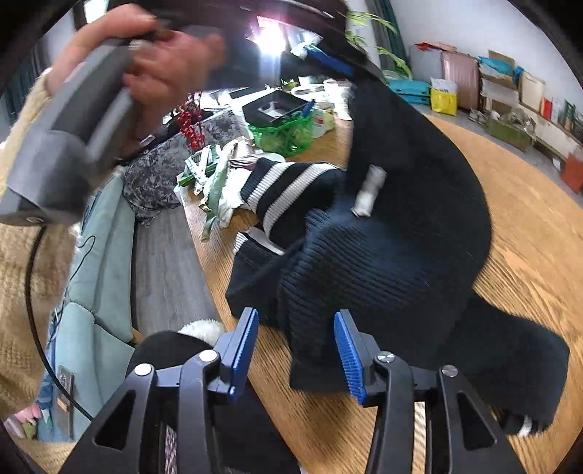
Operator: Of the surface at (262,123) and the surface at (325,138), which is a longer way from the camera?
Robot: the surface at (325,138)
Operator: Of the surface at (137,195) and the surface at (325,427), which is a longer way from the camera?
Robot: the surface at (137,195)
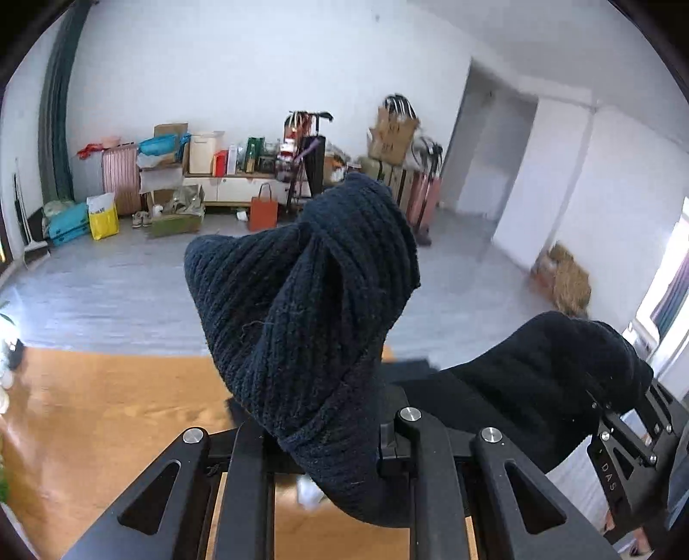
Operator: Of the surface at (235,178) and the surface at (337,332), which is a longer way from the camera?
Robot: the surface at (235,178)
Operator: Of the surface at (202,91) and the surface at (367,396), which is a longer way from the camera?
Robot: the surface at (202,91)
